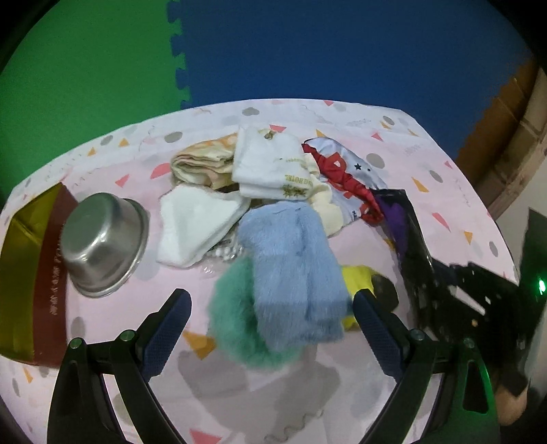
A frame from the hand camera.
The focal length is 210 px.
In camera coordinates, point <242, 279> has a depth of 0.150 metres.
The estimated depth of point <218, 328> from the camera is 0.134 metres.
The z-distance from the camera to point <174, 95> is 0.320 metres.
From where the picture was taken, point <220, 154> is about 0.173 metres away.
